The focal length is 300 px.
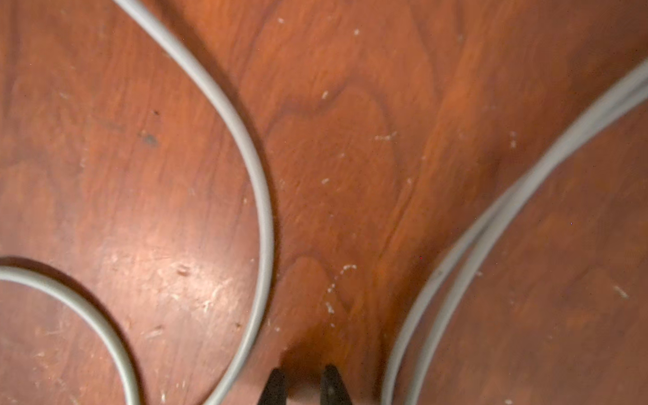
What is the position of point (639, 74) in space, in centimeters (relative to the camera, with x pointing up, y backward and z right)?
(2.8, -7.7, 7.3)

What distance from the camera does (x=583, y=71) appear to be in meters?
0.077

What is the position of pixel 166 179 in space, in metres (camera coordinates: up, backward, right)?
(0.006, -0.082, -0.044)

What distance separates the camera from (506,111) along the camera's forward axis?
7.9 cm

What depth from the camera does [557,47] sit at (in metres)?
0.076

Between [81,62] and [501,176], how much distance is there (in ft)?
0.371

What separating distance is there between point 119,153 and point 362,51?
2.75 inches

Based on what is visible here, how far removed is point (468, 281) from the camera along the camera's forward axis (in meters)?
0.088

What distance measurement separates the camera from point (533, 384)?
0.311 feet

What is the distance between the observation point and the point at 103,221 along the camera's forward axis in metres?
0.085

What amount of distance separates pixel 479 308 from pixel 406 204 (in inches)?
1.43

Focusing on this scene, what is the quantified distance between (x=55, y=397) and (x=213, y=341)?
6.3 cm

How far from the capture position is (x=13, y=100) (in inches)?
3.07

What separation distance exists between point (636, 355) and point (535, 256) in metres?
0.042

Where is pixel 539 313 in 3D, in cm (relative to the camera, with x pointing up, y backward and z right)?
(-2.9, -9.0, 6.1)

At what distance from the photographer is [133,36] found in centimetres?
7.5

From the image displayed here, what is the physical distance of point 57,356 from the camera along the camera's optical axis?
0.095 meters

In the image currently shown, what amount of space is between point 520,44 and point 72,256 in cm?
13.3
